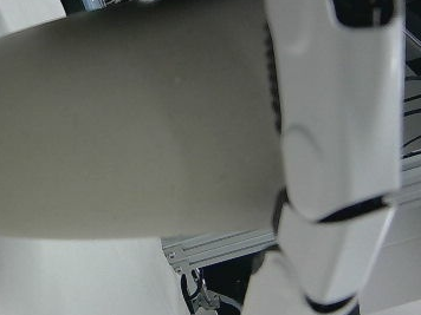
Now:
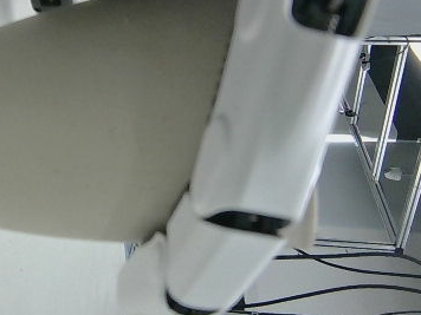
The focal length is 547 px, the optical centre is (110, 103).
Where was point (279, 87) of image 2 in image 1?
moved
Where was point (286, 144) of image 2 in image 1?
moved
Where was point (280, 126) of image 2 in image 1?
moved
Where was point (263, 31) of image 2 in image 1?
moved
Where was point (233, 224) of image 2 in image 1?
on the gripper
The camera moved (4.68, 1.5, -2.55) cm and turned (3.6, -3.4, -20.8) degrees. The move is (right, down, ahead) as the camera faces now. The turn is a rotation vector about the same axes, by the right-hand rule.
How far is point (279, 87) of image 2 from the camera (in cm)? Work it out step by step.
In image 1: it moved, so can't triangulate
Depth by eye ~ 7.6 cm
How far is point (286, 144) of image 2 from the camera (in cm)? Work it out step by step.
In image 1: it moved, so can't triangulate
Depth by eye ~ 8.0 cm
